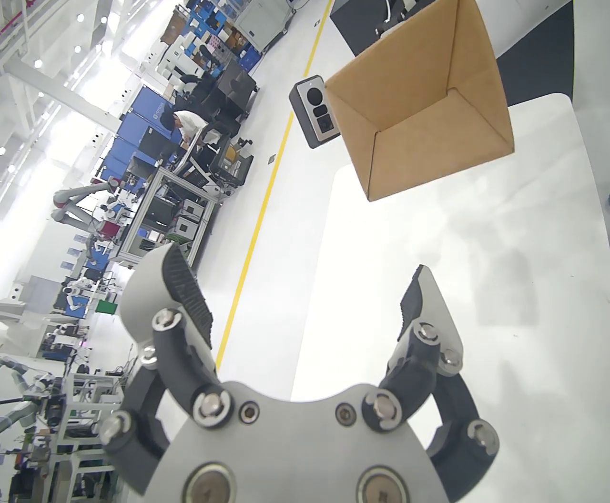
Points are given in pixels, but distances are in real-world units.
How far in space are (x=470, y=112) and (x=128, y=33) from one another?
908.3 centimetres

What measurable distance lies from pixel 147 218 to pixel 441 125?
3707 millimetres

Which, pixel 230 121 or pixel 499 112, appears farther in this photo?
pixel 230 121

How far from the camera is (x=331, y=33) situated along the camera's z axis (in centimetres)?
291.6

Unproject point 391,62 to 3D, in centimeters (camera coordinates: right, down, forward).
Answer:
(5.2, -10.4, 11.8)

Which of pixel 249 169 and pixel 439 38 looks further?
pixel 249 169

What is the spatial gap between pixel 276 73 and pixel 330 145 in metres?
2.899

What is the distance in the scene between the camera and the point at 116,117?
5.955m

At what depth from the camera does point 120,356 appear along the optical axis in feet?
13.038

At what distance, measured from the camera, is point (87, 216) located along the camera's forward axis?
8.514 ft

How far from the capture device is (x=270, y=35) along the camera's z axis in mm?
4613

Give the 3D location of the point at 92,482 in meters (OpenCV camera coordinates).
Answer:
(-2.750, 3.062, 2.622)

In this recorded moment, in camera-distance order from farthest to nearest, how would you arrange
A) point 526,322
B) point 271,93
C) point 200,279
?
point 271,93, point 200,279, point 526,322

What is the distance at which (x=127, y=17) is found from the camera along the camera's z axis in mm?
5215

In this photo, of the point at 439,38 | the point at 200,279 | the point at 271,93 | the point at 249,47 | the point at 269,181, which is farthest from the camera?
the point at 249,47

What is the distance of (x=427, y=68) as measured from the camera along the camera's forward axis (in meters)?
0.114

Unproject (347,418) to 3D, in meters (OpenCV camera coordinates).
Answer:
(0.014, 0.045, 0.061)

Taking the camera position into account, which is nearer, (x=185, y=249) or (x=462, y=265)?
(x=462, y=265)

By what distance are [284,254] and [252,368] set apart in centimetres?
91.4

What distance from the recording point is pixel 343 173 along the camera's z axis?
0.776 metres

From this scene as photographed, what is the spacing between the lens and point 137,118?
6.118 meters

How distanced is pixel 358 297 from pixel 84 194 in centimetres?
340.7

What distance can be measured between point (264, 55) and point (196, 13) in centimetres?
288.8
